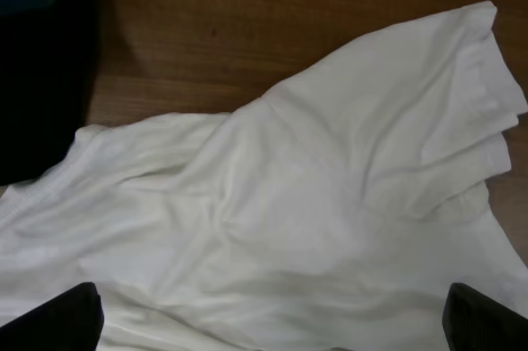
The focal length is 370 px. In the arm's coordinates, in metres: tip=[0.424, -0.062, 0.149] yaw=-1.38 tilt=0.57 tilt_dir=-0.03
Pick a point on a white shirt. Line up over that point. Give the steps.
White shirt: at (273, 228)
Where the gripper would land: (242, 242)
Offset right in the image ≈ 0.021 m
Offset up in the image ≈ 0.010 m
Image right, in the arm's axes = (cos(yaw), sin(yaw)) = (cos(-1.38), sin(-1.38)) = (0.190, -0.982)
Image up, in the arm's axes = (-sin(yaw), cos(yaw)) = (0.982, 0.190)
Move = offset right · image right + offset up · image up = 0.021 · (0.190, -0.982) + 0.010 · (0.982, 0.190) = (0.014, -0.019) m
New position = tip + move = (0.424, -0.062) + (0.014, -0.019) = (0.438, -0.081) m
Length of the move = √(0.014² + (-0.019)²) = 0.024 m
Lined up to begin with (within 0.02 m)? 0.024 ≥ 0.02, so no
